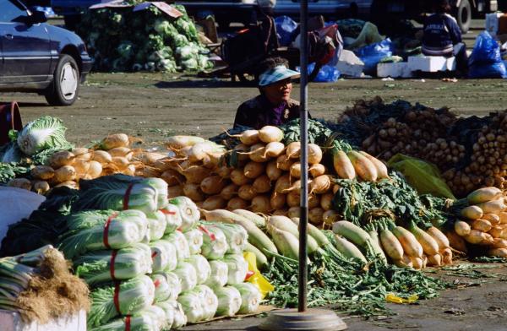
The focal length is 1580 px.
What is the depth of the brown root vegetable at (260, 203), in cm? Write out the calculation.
Edge pixels: (250, 206), (271, 206)
Real span: about 15.1 cm
Apparent span = 271 - 250 = 21 px
Depth = focal length * real span / apparent span = 1580 * 15.1 / 21 = 1136.1 cm
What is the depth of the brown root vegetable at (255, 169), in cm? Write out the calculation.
Edge pixels: (243, 170), (264, 170)
Real span: about 15.5 cm
Apparent span = 264 - 243 = 21 px
Depth = focal length * real span / apparent span = 1580 * 15.5 / 21 = 1166.2 cm
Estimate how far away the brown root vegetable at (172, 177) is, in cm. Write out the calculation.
Edge pixels: (162, 171), (183, 184)
Real span: about 18.7 cm
Apparent span = sqrt((183 - 162)^2 + (184 - 171)^2) = 25 px
Depth = focal length * real span / apparent span = 1580 * 18.7 / 25 = 1181.8 cm
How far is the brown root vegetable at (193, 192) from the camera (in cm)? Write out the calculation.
Edge pixels: (183, 185), (204, 198)
Real span: about 18.3 cm
Apparent span = sqrt((204 - 183)^2 + (198 - 185)^2) = 25 px
Depth = focal length * real span / apparent span = 1580 * 18.3 / 25 = 1156.6 cm
